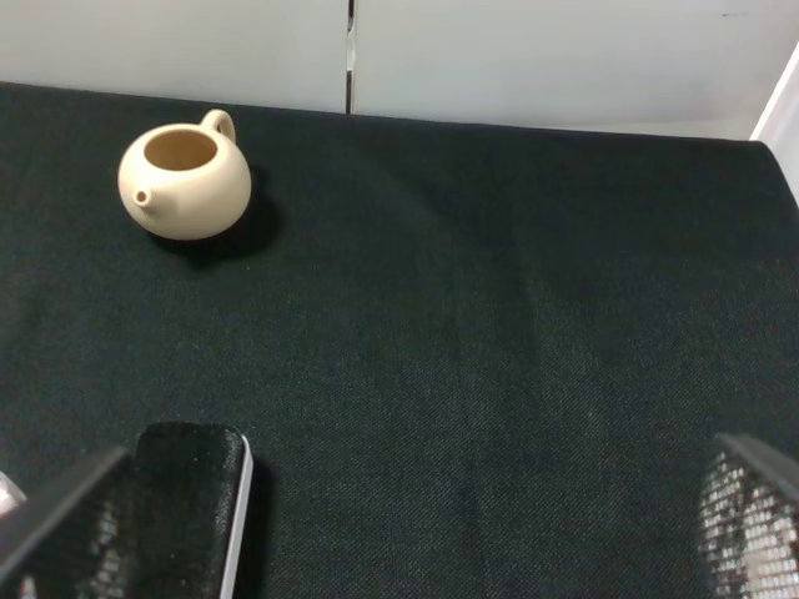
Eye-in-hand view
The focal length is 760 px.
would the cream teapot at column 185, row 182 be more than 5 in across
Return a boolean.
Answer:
false
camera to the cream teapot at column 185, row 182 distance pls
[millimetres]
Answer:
around 483 mm
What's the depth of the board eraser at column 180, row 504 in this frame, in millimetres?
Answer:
around 365 mm
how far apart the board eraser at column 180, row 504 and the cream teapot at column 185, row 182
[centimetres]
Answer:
around 21.1 cm
